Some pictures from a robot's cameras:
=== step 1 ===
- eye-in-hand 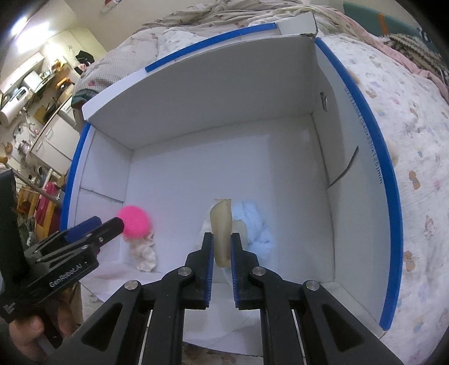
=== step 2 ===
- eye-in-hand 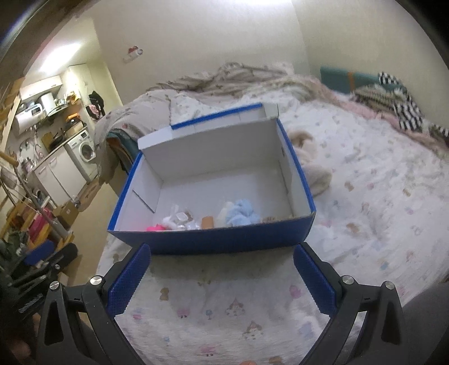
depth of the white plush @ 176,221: 34.0 centimeters
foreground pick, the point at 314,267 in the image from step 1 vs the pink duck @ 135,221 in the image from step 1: the point at 314,267 in the image from step 1
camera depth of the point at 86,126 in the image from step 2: 222.2 centimeters
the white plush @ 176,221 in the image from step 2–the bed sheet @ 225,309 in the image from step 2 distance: 19.4 centimeters
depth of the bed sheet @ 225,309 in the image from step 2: 22.3 centimeters
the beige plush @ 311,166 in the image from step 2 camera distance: 33.1 centimeters
